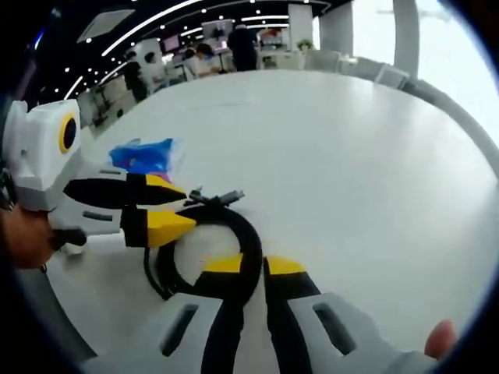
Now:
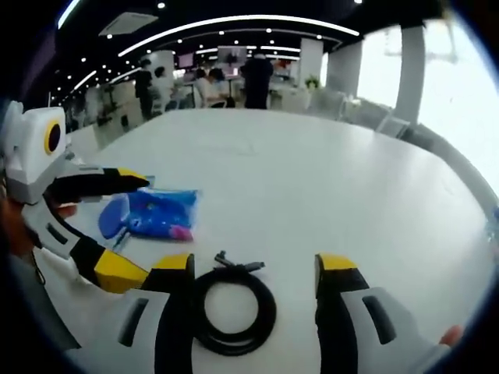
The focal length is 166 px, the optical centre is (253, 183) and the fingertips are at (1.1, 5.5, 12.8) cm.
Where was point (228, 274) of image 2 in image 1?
[204, 213]
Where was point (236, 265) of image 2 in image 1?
[211, 199]
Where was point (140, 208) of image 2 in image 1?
[124, 165]
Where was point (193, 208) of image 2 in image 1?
[170, 152]
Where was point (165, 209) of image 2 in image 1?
[146, 160]
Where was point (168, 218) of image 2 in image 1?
[148, 167]
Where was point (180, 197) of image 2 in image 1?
[158, 144]
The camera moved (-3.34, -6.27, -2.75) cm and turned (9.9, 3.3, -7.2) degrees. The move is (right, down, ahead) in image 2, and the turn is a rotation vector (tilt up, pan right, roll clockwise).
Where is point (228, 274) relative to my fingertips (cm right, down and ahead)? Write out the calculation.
Match in image 1: (204, 213)
Lens distortion: significant, but it mostly cancels in the depth
Without the rotation = (204, 213) rotated by (-9.9, -3.3, 7.2) degrees = (185, 237)
Disparity in x = 185 - 228 = -43 px
Pixels from centre = 185 - 253 = -68 px
Depth = (focal length · move right - pixels from centre · move ahead) / disparity = (166 · (-3.34) - (-68) · (-2.75)) / (-43) = (-554.44 - 187) / (-43) = -741.44 / (-43) = 17.2 cm
Right of the camera ≈ -2.9 cm
Down from the camera ≈ 10.7 cm
Offset = (right, down, depth) - fingertips = (-2.9, 10.7, 17.2) - (1.1, 5.5, 12.8) = (-4.0, 5.2, 4.4) cm
Between the fingers? no
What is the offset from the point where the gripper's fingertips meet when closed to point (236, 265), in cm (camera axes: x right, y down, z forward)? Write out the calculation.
Match in image 1: (211, 199)
Lens distortion: too large to triangulate
Depth by eye ≈ 18.5 cm
Right of the camera ≈ -2.0 cm
Down from the camera ≈ 10.0 cm
Offset = (right, down, depth) - fingertips = (-2.0, 10.0, 18.5) - (1.1, 5.5, 12.8) = (-3.1, 4.5, 5.7) cm
Between the fingers? no
